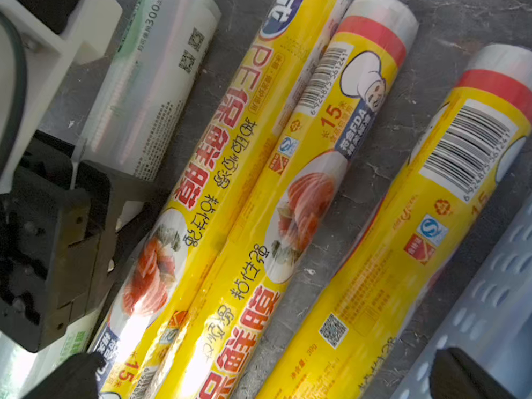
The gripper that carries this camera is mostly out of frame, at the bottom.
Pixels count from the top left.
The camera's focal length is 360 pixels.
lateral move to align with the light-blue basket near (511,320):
Right by 3.0 inches.
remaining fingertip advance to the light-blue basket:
0.8 inches.
